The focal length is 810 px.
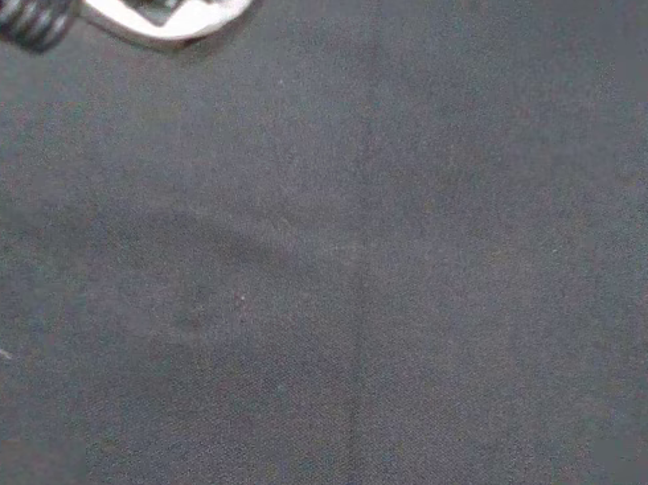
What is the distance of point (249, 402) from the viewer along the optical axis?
230 millimetres

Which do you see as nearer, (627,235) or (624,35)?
(627,235)

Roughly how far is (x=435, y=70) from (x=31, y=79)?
147 mm

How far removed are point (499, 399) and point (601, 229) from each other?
0.270ft

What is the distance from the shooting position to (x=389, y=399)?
0.239 metres

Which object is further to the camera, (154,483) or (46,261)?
(46,261)

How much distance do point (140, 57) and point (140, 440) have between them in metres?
0.139

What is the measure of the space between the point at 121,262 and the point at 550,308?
0.139 metres

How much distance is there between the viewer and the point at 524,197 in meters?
0.290

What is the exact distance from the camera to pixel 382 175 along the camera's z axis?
283 mm

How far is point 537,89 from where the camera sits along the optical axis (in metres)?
0.321

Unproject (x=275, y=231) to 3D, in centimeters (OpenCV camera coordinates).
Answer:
(-1.6, -0.3, 26.2)

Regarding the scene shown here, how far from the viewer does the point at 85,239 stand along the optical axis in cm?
24.8

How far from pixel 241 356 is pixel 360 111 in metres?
0.108

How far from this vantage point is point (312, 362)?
24.0cm

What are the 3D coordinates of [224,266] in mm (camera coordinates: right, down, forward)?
(-31, 7, 252)

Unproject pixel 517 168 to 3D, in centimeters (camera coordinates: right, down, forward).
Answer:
(7.1, -2.7, 29.6)

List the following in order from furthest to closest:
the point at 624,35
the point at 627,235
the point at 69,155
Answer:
the point at 624,35 > the point at 627,235 > the point at 69,155

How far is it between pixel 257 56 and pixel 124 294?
109mm

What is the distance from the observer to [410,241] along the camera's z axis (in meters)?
0.270

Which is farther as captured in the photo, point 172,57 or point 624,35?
point 624,35

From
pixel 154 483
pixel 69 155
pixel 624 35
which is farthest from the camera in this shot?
pixel 624 35

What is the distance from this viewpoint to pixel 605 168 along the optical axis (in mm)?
305
